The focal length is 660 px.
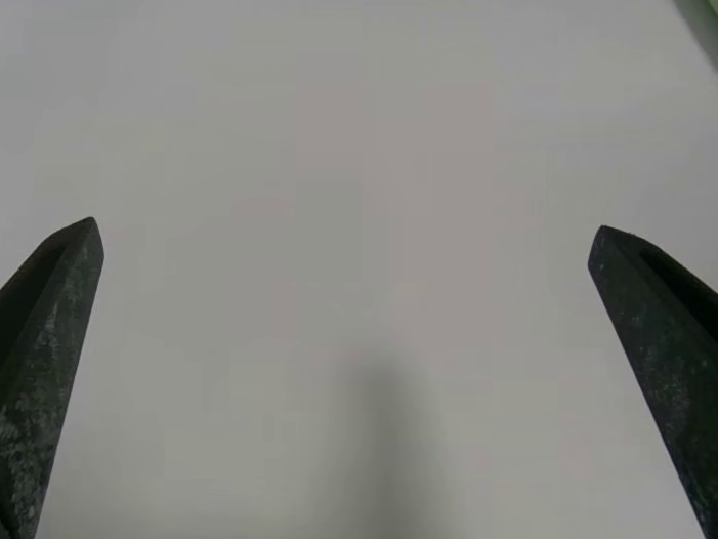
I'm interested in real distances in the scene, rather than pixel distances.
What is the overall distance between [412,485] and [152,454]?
0.072m

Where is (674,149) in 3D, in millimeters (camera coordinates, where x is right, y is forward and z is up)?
(114, 250, 44)

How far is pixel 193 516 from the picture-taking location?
170mm

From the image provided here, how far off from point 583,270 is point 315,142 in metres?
0.107

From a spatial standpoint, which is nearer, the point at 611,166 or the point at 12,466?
the point at 12,466

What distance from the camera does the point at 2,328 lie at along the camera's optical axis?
3.42 inches

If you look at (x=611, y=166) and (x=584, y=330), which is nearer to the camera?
(x=584, y=330)

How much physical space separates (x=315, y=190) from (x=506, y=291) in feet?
0.250

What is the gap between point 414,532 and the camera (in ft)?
0.557

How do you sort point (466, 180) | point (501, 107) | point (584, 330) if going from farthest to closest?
point (501, 107)
point (466, 180)
point (584, 330)

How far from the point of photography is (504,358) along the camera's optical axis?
0.200 meters

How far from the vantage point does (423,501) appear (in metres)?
0.174

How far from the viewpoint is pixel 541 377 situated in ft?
0.642

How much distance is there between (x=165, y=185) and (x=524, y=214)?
0.129 metres

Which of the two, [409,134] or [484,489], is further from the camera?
[409,134]

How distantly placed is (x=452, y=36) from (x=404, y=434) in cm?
18.5

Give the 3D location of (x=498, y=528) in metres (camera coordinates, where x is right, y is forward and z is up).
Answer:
(0.035, 0.171, -0.065)

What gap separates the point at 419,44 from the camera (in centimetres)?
29.0

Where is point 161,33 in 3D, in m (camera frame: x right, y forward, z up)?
(-0.092, 0.299, 0.110)

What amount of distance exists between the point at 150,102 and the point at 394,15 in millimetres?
119

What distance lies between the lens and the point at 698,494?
0.098 meters

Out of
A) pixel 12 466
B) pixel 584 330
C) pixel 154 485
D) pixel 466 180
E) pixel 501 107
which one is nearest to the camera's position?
pixel 12 466

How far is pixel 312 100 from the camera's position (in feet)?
0.881
